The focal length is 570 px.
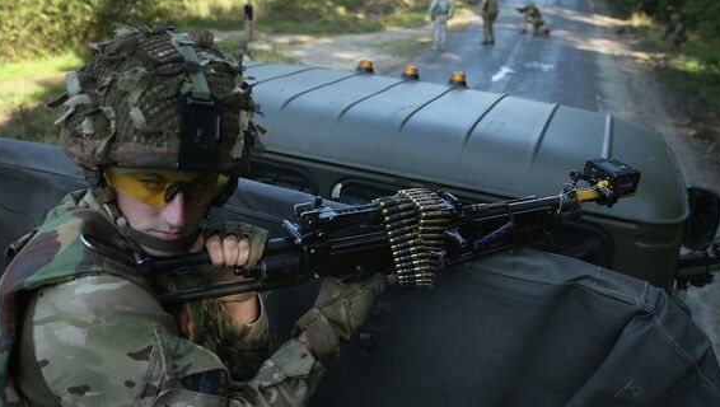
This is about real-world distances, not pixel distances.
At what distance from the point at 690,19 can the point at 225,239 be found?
20152mm

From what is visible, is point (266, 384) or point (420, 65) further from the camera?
point (420, 65)

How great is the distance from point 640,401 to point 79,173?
2.54 m

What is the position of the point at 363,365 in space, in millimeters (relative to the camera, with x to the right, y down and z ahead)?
(13, 665, 2356)

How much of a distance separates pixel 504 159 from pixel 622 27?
2490 cm

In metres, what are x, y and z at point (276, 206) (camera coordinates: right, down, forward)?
(-0.36, 0.01, 2.46)

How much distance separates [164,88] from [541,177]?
191 cm

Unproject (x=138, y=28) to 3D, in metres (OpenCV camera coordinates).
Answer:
(-0.72, -0.57, 1.85)

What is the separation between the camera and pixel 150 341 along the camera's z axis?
4.86 feet

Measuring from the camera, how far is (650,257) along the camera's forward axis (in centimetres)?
273

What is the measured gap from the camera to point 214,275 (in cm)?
206

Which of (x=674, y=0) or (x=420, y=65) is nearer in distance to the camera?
(x=420, y=65)

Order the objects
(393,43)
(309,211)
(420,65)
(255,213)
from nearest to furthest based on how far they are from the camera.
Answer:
(309,211) < (255,213) < (420,65) < (393,43)

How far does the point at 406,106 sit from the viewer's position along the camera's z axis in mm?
3434

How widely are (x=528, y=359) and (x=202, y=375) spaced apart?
3.92 feet

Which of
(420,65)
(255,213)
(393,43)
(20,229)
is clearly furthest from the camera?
(393,43)

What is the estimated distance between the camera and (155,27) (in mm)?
1888

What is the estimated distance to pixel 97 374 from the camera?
144 centimetres

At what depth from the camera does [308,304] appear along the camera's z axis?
240 cm

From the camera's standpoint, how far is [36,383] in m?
1.51

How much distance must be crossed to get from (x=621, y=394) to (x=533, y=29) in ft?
73.0

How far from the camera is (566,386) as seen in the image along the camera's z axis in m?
2.10

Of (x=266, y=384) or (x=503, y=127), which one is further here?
(x=503, y=127)
